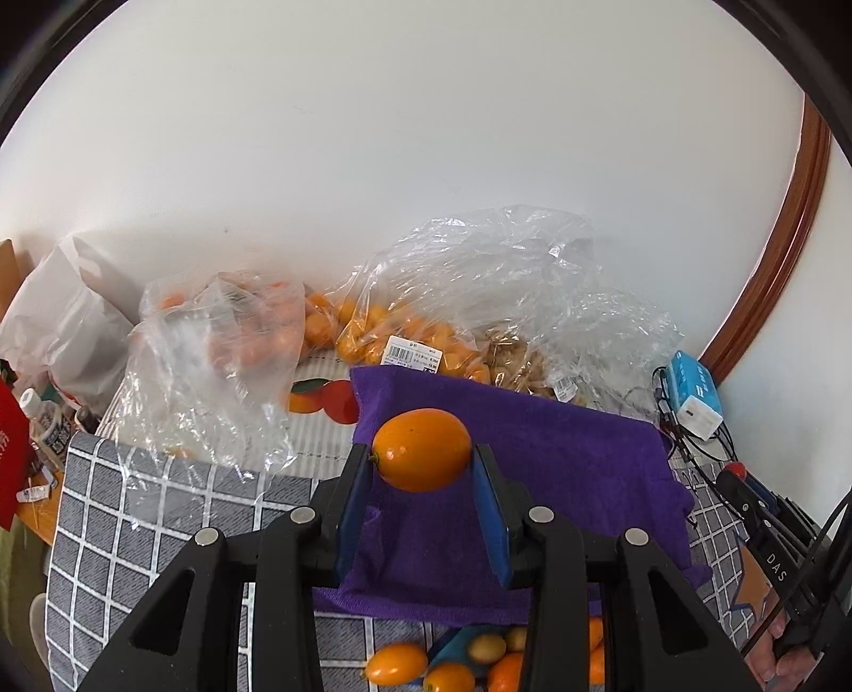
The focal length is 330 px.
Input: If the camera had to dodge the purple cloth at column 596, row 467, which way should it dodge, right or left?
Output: left
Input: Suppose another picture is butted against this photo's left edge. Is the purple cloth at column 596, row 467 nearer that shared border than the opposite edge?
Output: no
